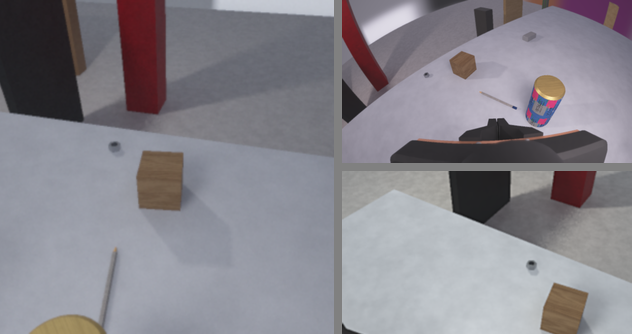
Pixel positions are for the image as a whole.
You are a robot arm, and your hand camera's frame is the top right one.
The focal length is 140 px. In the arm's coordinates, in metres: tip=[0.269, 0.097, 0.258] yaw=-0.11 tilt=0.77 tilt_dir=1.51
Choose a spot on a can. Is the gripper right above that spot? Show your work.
Can: at (544, 100)
Spot straight below the gripper: (497, 156)
Offset right in the picture ≈ 0.092 m
Offset up in the picture ≈ 0.067 m
Picture right, in the arm's axes = (cos(yaw), sin(yaw)) = (cos(-0.11), sin(-0.11)) = (0.994, -0.110)
Picture up, in the arm's axes = (-sin(yaw), cos(yaw)) = (0.110, 0.994)
Move = offset right × picture right + offset up × picture up = 0.092 × (0.994, -0.110) + 0.067 × (0.110, 0.994) = (0.099, 0.056) m
New position = tip + move = (0.269, 0.097) + (0.099, 0.056) = (0.368, 0.153) m
Distance to move = √(0.099² + 0.056²) = 0.114 m
Lined up (within 0.02 m)? 0.114 ≥ 0.02, so no
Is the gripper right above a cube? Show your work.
Cube: at (463, 64)
Spot straight below the gripper: (497, 156)
Offset right in the picture ≈ -0.085 m
Offset up in the picture ≈ 0.252 m
Picture right, in the arm's axes = (cos(yaw), sin(yaw)) = (cos(-0.11), sin(-0.11)) = (0.994, -0.110)
Picture up, in the arm's axes = (-sin(yaw), cos(yaw)) = (0.110, 0.994)
Move = offset right × picture right + offset up × picture up = -0.085 × (0.994, -0.110) + 0.252 × (0.110, 0.994) = (-0.057, 0.260) m
New position = tip + move = (0.269, 0.097) + (-0.057, 0.260) = (0.212, 0.357) m
Distance to move = √((-0.057)² + 0.260²) = 0.266 m
Lined up (within 0.02 m)? 0.266 ≥ 0.02, so no
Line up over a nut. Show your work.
Nut: at (426, 74)
Spot straight below the gripper: (497, 156)
Offset right in the picture ≈ -0.243 m
Offset up in the picture ≈ 0.287 m
Picture right, in the arm's axes = (cos(yaw), sin(yaw)) = (cos(-0.11), sin(-0.11)) = (0.994, -0.110)
Picture up, in the arm's axes = (-sin(yaw), cos(yaw)) = (0.110, 0.994)
Move = offset right × picture right + offset up × picture up = -0.243 × (0.994, -0.110) + 0.287 × (0.110, 0.994) = (-0.210, 0.312) m
New position = tip + move = (0.269, 0.097) + (-0.210, 0.312) = (0.059, 0.409) m
Distance to move = √((-0.210)² + 0.312²) = 0.376 m
Lined up to begin with (within 0.02 m)? 0.376 ≥ 0.02, so no
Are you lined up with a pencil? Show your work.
Pencil: at (499, 100)
Spot straight below the gripper: (497, 156)
Offset right in the picture ≈ 0.015 m
Offset up in the picture ≈ 0.151 m
Picture right, in the arm's axes = (cos(yaw), sin(yaw)) = (cos(-0.11), sin(-0.11)) = (0.994, -0.110)
Picture up, in the arm's axes = (-sin(yaw), cos(yaw)) = (0.110, 0.994)
Move = offset right × picture right + offset up × picture up = 0.015 × (0.994, -0.110) + 0.151 × (0.110, 0.994) = (0.032, 0.148) m
New position = tip + move = (0.269, 0.097) + (0.032, 0.148) = (0.301, 0.245) m
Distance to move = √(0.032² + 0.148²) = 0.151 m
Lined up (within 0.02 m)? 0.151 ≥ 0.02, so no
